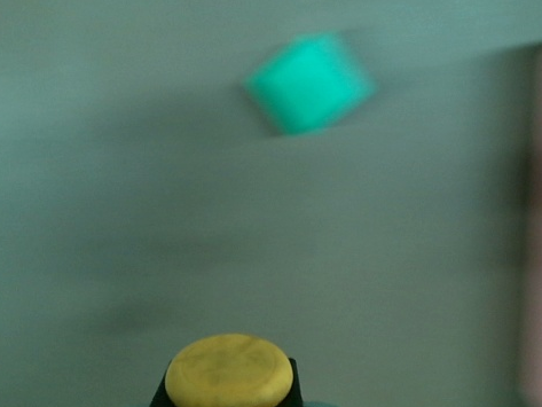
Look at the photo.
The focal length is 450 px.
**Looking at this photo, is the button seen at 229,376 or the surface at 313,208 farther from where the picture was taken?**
surface at 313,208

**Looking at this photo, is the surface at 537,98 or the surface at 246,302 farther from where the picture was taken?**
surface at 246,302

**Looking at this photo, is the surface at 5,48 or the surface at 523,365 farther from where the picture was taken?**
surface at 523,365

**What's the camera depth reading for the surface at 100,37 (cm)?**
32.6

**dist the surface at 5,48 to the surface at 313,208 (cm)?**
26.4

